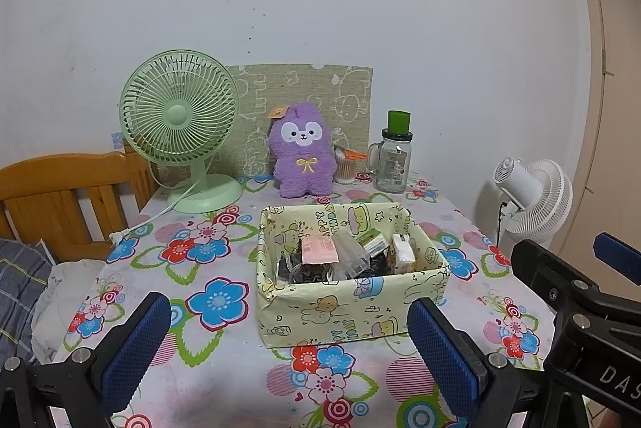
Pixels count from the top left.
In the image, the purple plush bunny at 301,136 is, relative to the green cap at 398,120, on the left.
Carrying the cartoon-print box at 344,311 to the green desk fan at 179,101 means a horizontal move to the left in the frame.
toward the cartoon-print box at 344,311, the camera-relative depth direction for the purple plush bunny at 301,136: closer
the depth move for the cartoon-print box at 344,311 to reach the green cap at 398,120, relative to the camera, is farther
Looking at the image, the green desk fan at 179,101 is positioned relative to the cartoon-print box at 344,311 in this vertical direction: up.
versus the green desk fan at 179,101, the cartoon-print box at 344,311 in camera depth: closer
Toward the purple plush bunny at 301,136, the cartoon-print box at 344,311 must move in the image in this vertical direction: up.
